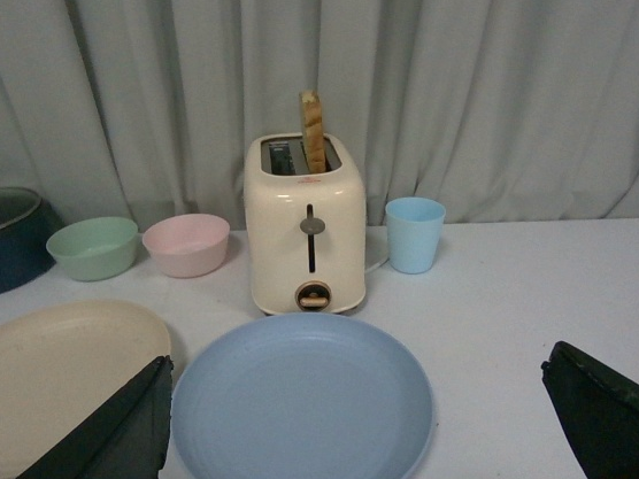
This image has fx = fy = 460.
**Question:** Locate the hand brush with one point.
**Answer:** Not found

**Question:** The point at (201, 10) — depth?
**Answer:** 549 millimeters

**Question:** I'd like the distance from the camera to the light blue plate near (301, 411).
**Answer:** 408 millimeters

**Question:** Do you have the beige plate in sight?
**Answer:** Yes

